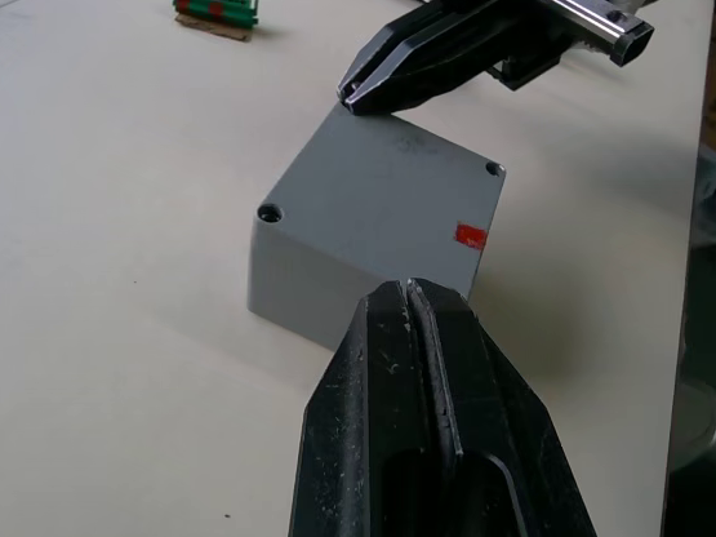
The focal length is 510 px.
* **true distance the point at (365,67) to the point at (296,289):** 8.9 cm
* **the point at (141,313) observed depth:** 18.8 cm
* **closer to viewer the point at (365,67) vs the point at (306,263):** the point at (306,263)
